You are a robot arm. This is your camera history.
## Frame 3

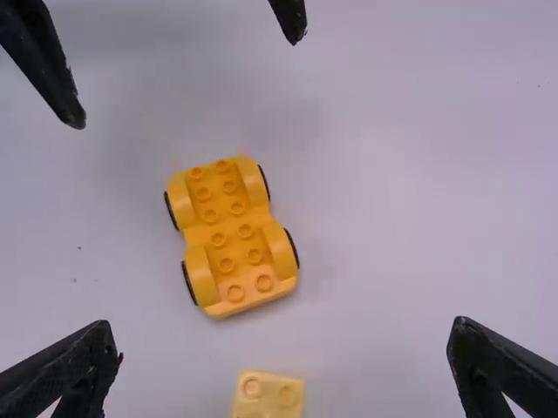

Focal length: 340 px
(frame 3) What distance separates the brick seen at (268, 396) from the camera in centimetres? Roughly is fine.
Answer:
16
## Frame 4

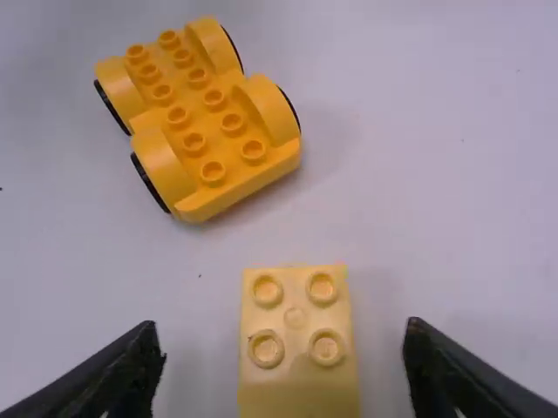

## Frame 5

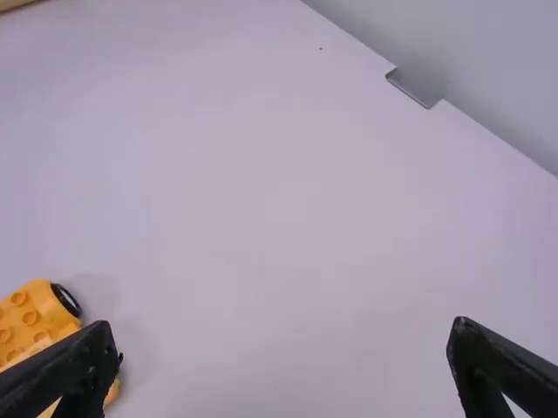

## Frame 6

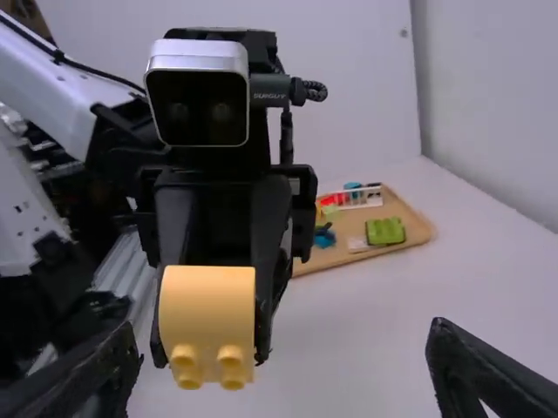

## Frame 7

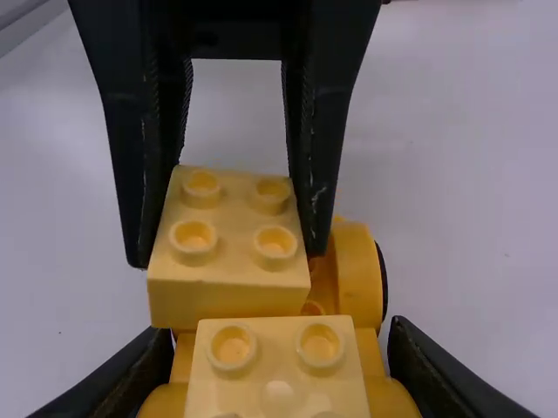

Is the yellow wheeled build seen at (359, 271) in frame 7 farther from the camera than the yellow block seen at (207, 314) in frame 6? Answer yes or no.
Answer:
No
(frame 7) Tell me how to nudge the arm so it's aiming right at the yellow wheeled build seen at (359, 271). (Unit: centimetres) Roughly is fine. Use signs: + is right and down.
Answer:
[2, -2]
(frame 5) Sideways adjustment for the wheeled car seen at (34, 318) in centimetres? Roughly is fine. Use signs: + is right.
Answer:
-15
